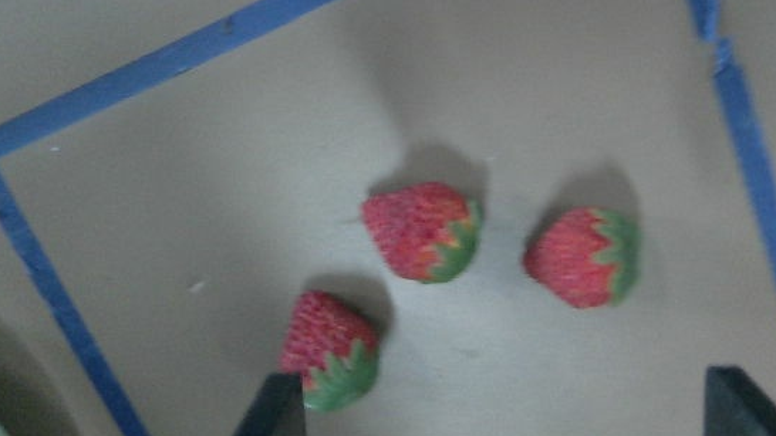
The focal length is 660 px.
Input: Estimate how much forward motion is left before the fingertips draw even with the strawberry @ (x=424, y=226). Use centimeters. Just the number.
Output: 3.9
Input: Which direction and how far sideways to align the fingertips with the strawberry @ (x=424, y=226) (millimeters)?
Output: left: 20
